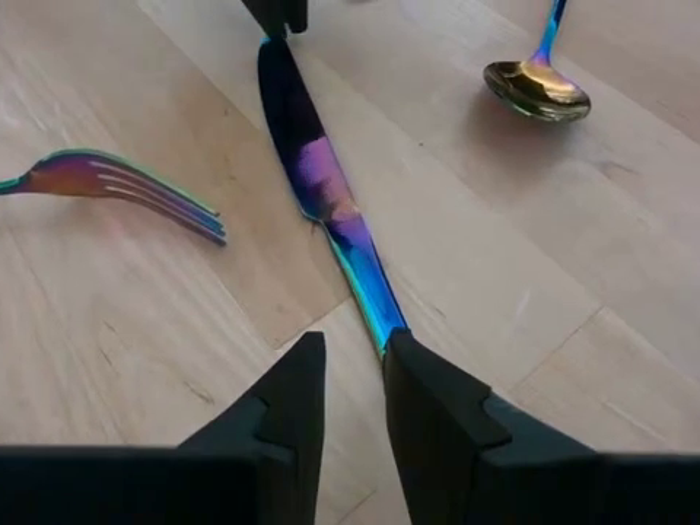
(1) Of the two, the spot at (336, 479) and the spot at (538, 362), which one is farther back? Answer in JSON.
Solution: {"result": "spot at (538, 362)"}
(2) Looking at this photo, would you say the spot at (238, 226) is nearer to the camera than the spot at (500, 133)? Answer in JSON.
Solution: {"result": true}
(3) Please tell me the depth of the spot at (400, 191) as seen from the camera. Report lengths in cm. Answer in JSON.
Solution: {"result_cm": 17.7}
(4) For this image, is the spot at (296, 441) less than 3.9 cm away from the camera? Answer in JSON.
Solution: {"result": false}
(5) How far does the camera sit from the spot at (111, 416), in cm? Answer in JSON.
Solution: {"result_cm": 12.5}
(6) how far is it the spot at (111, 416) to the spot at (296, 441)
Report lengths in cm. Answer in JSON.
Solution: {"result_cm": 9.2}
